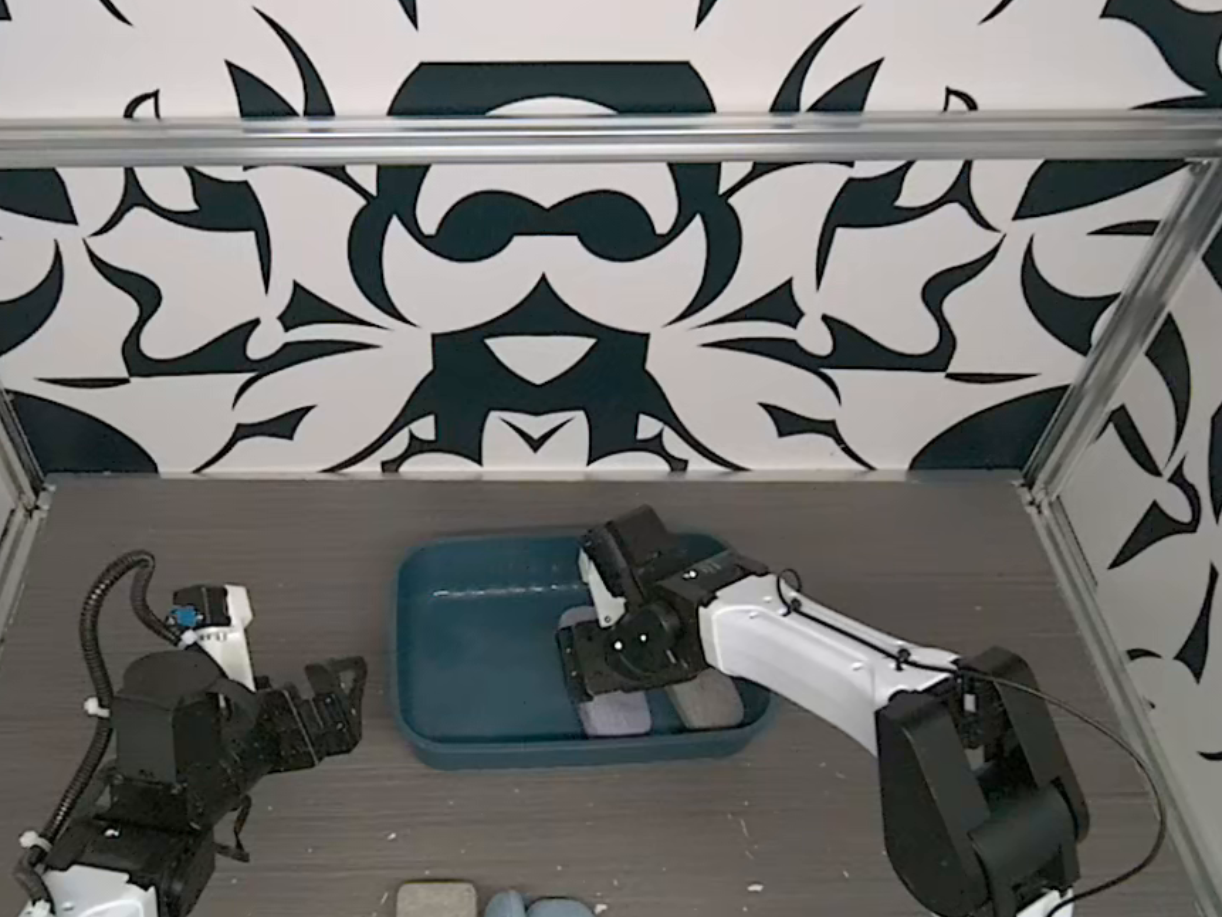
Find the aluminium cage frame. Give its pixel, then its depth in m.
(744, 128), 0.973 m
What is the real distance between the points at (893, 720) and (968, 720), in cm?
7.8
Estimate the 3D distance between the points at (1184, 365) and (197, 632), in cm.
96.0
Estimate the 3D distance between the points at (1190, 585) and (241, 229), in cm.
96.4
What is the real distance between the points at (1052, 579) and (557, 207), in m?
0.676
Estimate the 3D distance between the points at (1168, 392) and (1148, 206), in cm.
18.1
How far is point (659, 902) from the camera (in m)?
0.925
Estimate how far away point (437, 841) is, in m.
0.954
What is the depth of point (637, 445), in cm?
124.3
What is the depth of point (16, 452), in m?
1.205
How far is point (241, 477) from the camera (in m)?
1.250
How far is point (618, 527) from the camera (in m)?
0.822
